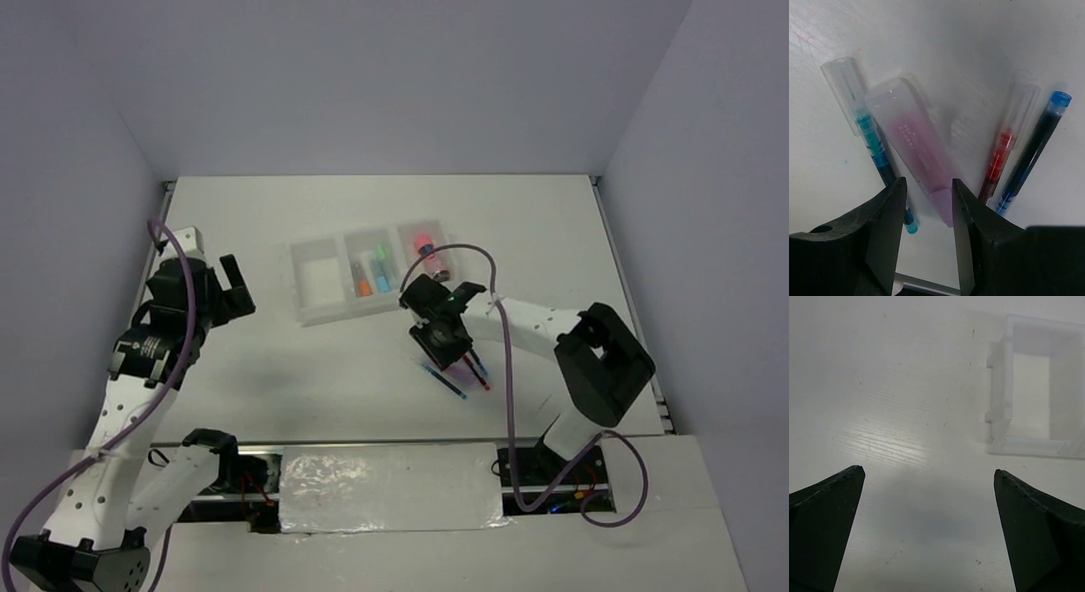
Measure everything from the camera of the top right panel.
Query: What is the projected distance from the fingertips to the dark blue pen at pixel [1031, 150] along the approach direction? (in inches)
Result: Looks like 0.8 inches.
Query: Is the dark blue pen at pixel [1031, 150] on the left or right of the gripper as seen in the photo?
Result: Right.
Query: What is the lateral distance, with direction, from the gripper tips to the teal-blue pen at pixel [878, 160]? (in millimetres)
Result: Looks like 31 millimetres left.
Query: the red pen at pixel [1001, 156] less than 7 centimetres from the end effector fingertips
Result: yes
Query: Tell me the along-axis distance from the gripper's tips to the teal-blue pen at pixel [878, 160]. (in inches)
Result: Approx. 0.5 inches.
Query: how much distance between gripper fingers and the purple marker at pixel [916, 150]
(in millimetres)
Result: roughly 21 millimetres
